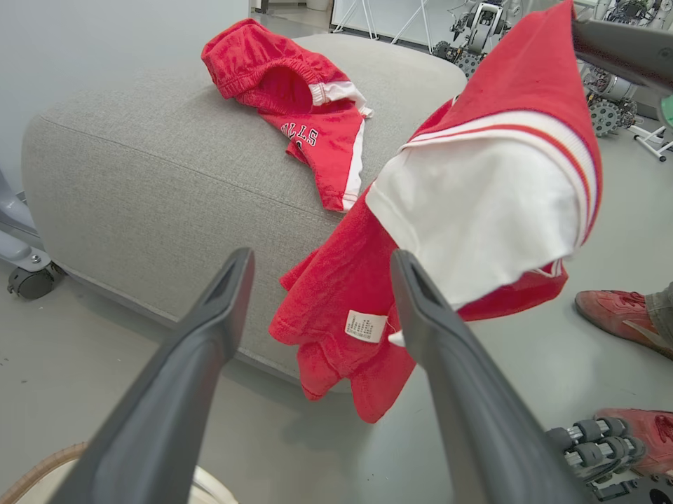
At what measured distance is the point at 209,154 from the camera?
35.3 cm

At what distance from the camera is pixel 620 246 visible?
3.588 ft

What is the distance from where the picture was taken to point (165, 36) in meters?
0.848

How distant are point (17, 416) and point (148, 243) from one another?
0.314 metres

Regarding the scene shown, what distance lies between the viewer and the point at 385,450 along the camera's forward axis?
1.650 ft

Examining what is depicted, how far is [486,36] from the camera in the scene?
2.816 meters

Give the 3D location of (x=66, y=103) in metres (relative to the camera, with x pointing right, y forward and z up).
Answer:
(-0.336, 0.392, 0.185)

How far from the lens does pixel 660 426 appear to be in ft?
1.710

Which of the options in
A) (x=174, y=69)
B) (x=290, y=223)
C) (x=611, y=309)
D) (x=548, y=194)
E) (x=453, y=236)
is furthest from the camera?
(x=611, y=309)

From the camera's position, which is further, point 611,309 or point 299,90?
point 611,309

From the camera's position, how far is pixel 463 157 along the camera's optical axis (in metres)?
0.155

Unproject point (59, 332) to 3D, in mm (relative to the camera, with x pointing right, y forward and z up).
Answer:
(-442, 515, -130)

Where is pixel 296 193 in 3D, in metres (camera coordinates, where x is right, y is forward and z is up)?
(-0.040, 0.338, 0.058)

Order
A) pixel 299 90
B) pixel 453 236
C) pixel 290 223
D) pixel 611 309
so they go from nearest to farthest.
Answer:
pixel 453 236
pixel 290 223
pixel 299 90
pixel 611 309

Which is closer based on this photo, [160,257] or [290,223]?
[290,223]

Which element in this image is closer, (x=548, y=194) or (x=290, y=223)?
(x=548, y=194)

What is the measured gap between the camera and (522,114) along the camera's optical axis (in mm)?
150

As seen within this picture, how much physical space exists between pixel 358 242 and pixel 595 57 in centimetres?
16.5

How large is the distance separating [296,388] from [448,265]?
0.448m

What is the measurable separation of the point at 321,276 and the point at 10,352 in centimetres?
54.4

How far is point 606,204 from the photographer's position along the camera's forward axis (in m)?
1.321

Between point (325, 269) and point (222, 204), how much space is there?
0.153 m

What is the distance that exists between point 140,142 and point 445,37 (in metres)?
3.817
